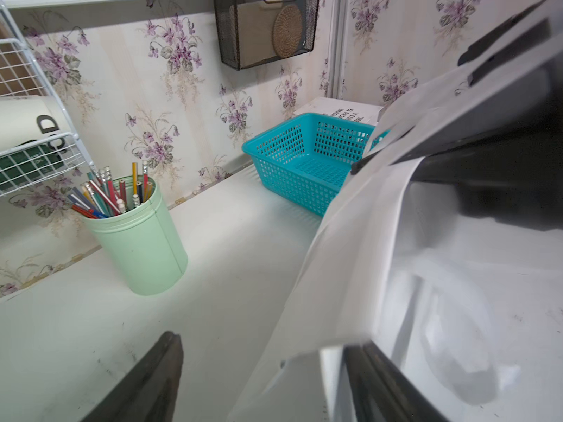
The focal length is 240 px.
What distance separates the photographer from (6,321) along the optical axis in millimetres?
351

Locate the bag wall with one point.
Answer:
(352, 255)

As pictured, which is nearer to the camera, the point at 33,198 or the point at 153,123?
the point at 33,198

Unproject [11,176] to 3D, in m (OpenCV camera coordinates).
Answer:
(-0.293, -0.035, 0.236)

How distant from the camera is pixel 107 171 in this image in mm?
332

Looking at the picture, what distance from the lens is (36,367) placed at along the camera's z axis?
30.3 centimetres

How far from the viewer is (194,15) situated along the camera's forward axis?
0.48 m

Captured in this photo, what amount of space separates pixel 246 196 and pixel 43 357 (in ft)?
1.39

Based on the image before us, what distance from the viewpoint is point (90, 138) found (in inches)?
16.76

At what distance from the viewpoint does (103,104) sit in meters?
0.42

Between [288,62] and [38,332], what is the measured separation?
0.81 m

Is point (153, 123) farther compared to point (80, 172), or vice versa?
point (153, 123)

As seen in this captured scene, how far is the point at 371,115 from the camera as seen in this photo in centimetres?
68.8

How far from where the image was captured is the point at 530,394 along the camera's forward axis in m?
0.28

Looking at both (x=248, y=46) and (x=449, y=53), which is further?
(x=449, y=53)

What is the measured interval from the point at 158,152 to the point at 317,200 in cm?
37.5

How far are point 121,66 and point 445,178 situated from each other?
1.780ft

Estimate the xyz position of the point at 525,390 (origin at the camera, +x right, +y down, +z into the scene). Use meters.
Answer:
(0.270, 0.188, 0.286)
